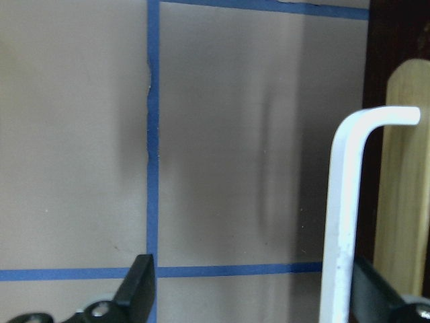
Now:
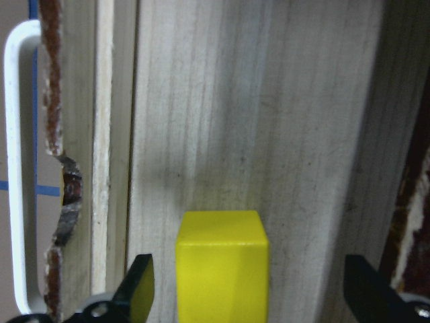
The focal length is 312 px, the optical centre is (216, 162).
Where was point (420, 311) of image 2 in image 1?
on the gripper
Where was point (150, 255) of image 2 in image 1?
on the gripper
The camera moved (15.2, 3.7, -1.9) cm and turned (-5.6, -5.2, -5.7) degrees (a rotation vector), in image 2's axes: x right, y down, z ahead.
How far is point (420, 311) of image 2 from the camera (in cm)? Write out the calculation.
Match in image 1: it moves with the camera, so can't triangulate
Estimated depth ≈ 9.8 cm
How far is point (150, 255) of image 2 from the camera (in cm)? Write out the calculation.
Match in image 1: it moves with the camera, so can't triangulate
Estimated depth ≈ 14.4 cm
